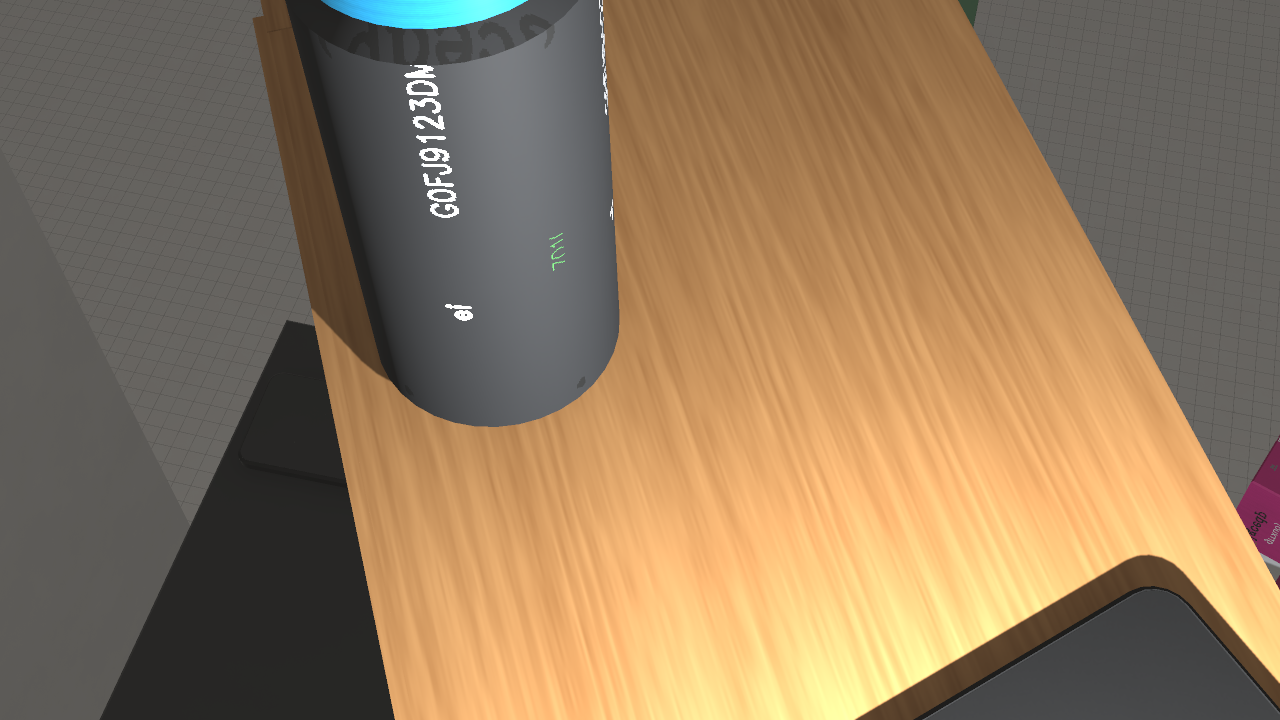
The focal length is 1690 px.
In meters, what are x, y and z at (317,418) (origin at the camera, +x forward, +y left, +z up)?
(1.065, 0.204, -0.037)

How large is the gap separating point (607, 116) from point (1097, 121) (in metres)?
1.766

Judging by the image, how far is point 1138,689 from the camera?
0.375 meters

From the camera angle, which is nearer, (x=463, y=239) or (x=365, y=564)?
(x=463, y=239)

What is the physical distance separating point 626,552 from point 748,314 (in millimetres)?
77

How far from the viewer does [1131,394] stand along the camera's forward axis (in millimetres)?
429

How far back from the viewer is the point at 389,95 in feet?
1.062

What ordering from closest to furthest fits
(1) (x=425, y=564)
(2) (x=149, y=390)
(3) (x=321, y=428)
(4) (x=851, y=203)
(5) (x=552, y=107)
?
(5) (x=552, y=107) → (1) (x=425, y=564) → (4) (x=851, y=203) → (3) (x=321, y=428) → (2) (x=149, y=390)

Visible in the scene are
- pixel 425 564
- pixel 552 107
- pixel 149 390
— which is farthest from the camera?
pixel 149 390

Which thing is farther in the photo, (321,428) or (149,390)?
(149,390)

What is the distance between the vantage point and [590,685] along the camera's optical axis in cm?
38.7

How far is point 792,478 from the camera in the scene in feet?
1.368

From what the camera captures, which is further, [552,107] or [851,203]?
[851,203]

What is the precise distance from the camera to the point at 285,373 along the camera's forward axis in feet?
3.559

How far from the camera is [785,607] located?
39.7 cm

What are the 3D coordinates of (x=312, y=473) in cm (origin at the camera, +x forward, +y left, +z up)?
(104.2, 20.2, -7.0)

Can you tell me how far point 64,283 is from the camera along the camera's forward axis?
1.172 metres

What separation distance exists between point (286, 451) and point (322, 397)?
0.144 feet

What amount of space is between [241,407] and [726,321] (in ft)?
4.771

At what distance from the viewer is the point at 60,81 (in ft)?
6.906

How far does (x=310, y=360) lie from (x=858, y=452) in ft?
2.399

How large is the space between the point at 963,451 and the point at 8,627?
950 mm

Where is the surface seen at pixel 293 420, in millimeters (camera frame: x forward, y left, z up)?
(1064, 219, -38)
